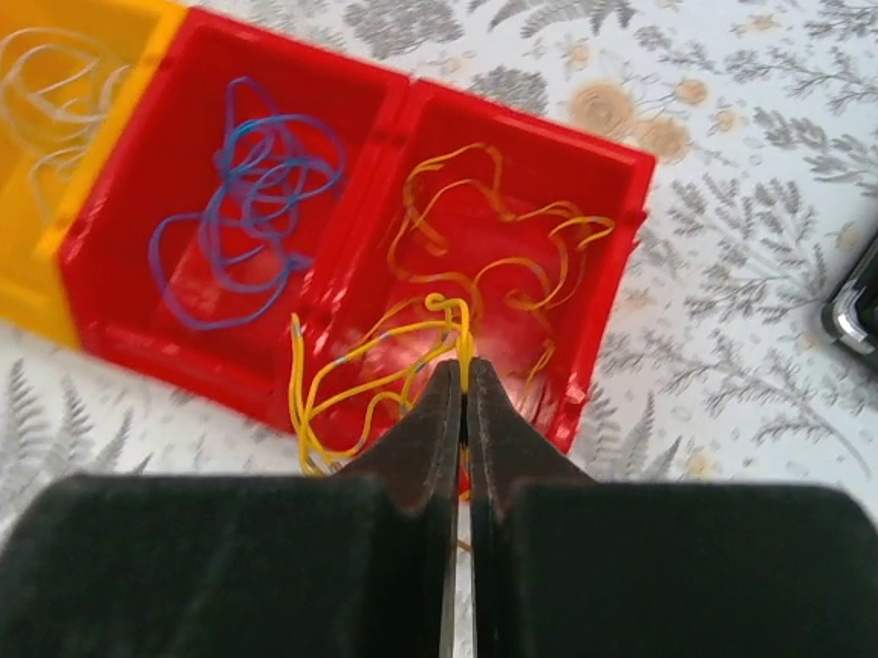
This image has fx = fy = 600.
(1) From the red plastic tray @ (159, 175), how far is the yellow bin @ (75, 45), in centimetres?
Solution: The distance is about 12.4 centimetres.
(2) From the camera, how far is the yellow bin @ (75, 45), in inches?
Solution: Looks like 13.7 inches.
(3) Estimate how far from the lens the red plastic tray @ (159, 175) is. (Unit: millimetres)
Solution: 300 millimetres, roughly.
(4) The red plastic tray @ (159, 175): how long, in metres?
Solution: I make the red plastic tray @ (159, 175) about 0.179 metres.
